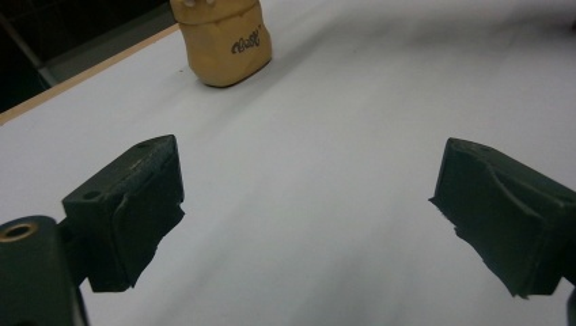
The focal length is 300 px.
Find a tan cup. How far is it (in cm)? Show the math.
Position in the image: (224, 31)
Edges: (186, 47), (263, 23)
Size in the image = √((263 - 186)² + (47 - 23)²) = 81 px
True size ≈ 7.4 cm
Distance = focal length · true size / size in the image = 300 · 7.4 / 81 = 27.4 cm
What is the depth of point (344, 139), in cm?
20.3
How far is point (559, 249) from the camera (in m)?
0.062
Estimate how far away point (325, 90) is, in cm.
25.1
